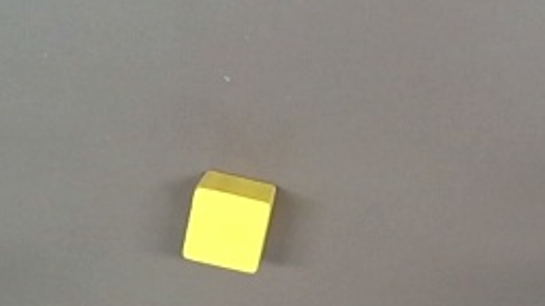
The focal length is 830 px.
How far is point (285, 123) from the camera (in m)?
0.568
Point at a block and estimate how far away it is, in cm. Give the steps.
Pixel: (229, 212)
Opposite edges: (219, 267), (238, 177)
Span in the image = sqrt((238 - 219)^2 + (267 - 177)^2) = 92 px
True span ≈ 6.0 cm
Depth = focal length * true span / span in the image = 830 * 6.0 / 92 = 54.1 cm
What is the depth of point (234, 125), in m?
0.568
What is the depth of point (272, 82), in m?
0.562
